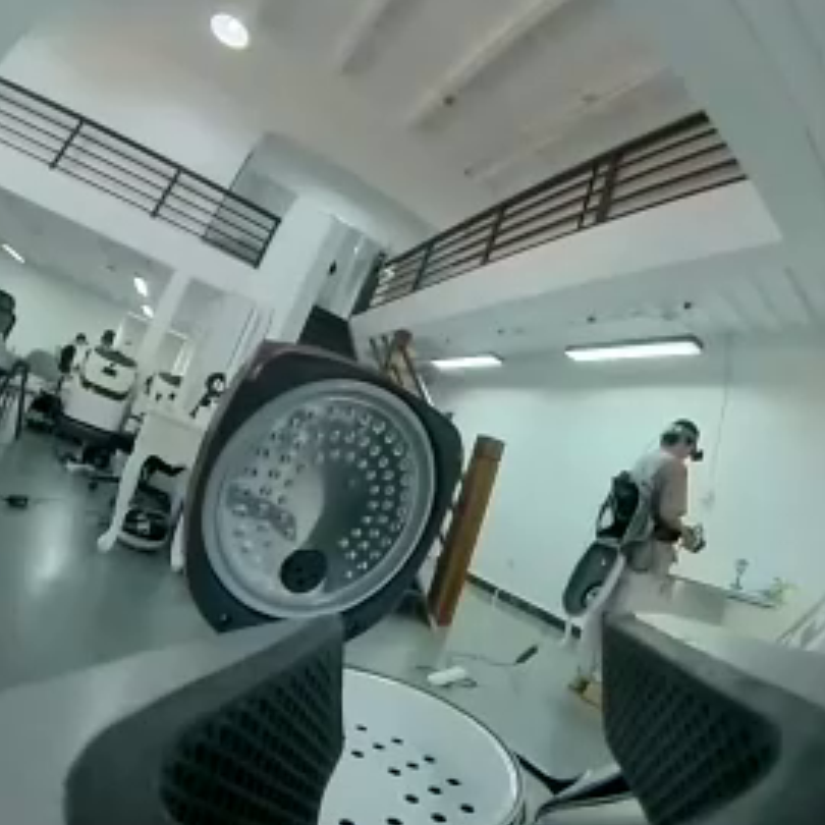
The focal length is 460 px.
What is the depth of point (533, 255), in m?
3.401
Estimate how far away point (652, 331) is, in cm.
358.9
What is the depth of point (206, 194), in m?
5.369
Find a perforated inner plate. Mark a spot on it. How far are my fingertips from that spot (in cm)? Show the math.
Where the fingertips would meet: pixel (506, 611), depth ≈ 11.0 cm
Perforated inner plate: pixel (319, 496), depth ≈ 40.6 cm
Ahead = object depth − fingertip depth = 40.6 − 11.0 = 29.6 cm
Right of the fingertips ≈ -15.2 cm
Down from the fingertips ≈ 3.6 cm
Total distance = √(ahead² + right² + down²) = √(29.6² + (-15.2)² + 3.6²) = 33.5 cm
